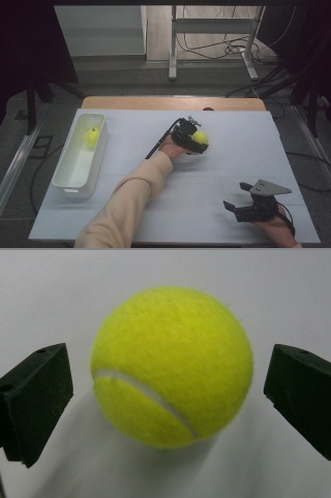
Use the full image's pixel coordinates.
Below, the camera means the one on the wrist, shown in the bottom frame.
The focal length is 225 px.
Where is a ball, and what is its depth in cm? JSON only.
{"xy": [172, 367], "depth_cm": 6.8}
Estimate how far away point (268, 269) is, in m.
0.176
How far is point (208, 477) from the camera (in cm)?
11.4
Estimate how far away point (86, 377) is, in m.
0.128
